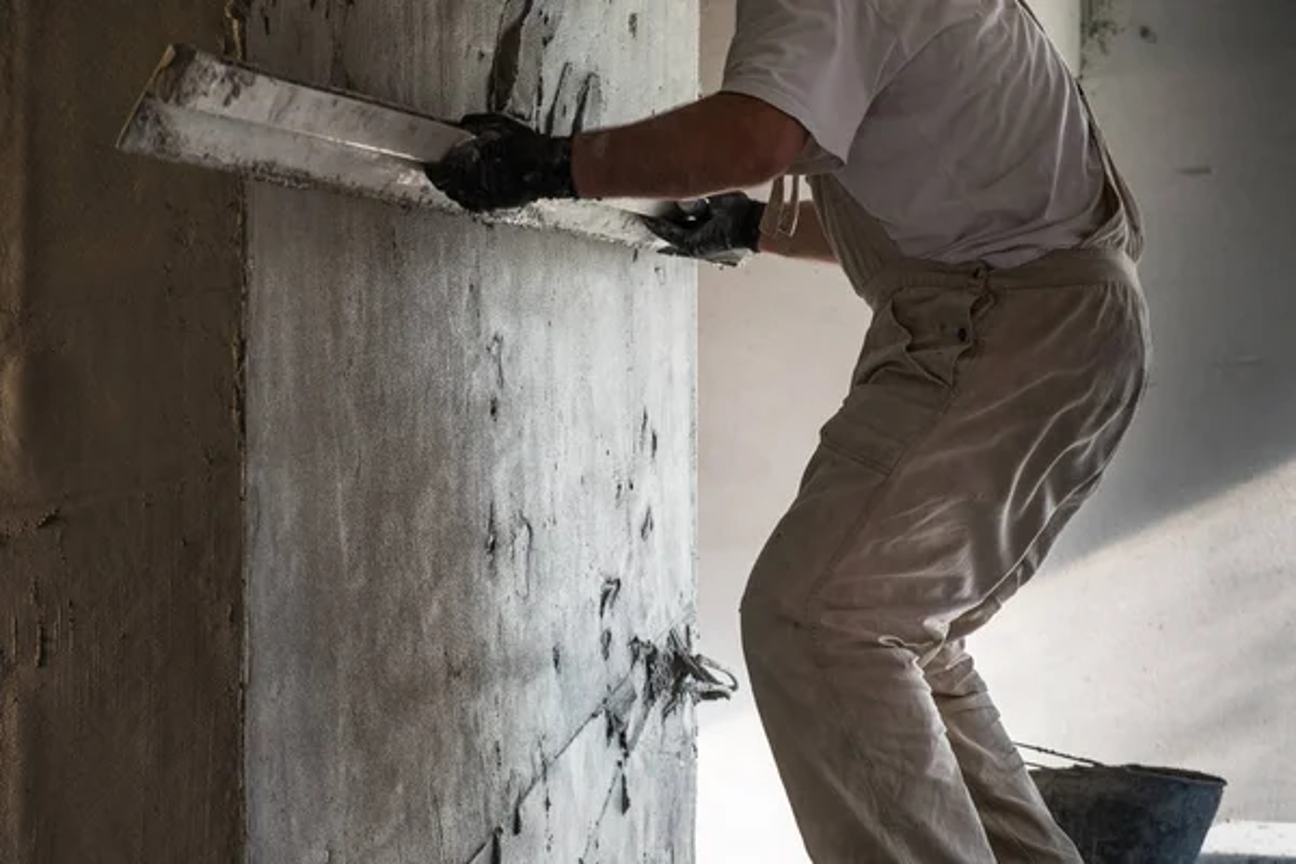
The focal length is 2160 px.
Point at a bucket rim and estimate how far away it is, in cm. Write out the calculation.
Pixel: (1143, 772)
Opposite edges: (1033, 770), (1227, 783)
Apparent span = √((1227 - 1033)² + (783 - 770)²) = 194 px
Actual span ≈ 40.8 cm
Distance from the camera = focal length × actual span / apparent span = 2160 × 40.8 / 194 = 454.3 cm
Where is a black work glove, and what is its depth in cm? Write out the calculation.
Pixel: (504, 165)
Opposite edges: (424, 169), (571, 163)
Apparent span = √((571 - 424)² + (169 - 163)²) = 147 px
Actual span ≈ 19.8 cm
Distance from the camera = focal length × actual span / apparent span = 2160 × 19.8 / 147 = 290.9 cm
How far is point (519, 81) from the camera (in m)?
3.285
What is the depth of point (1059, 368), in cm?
330.8
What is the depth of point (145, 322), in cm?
253.2
